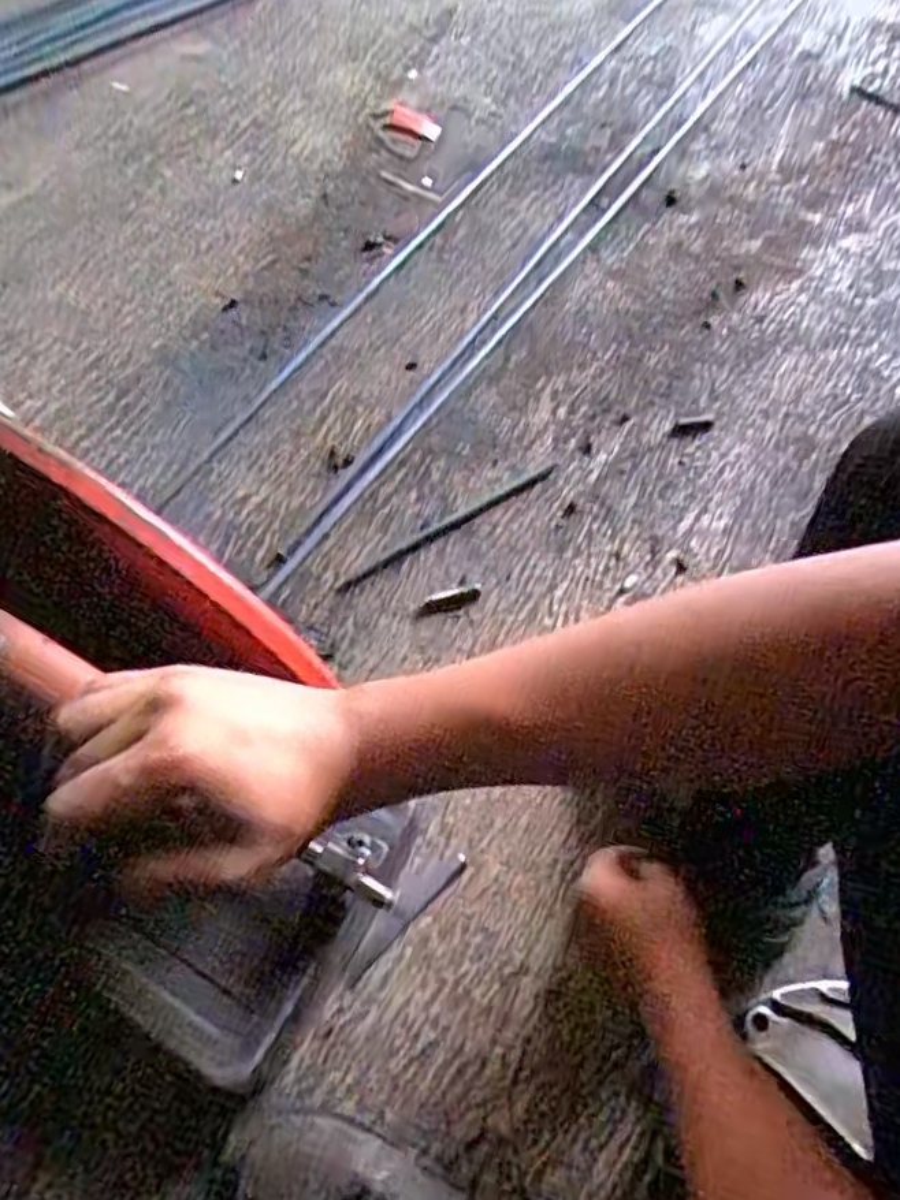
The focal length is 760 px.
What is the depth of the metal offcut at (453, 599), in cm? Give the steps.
Edge pixels: (417, 609), (481, 592)
True span ≈ 6.9 cm
Span in pixels = sqrt((481 - 417)^2 + (609 - 592)^2) = 66 px
Distance = focal length * true span / span in pixels = 760 * 6.9 / 66 = 79.5 cm
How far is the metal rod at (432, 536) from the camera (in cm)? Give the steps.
Edge pixels: (337, 587), (555, 465)
True span ≈ 27.5 cm
Span in pixels = sqrt((555 - 337)^2 + (587 - 465)^2) = 250 px
Distance = focal length * true span / span in pixels = 760 * 27.5 / 250 = 83.6 cm
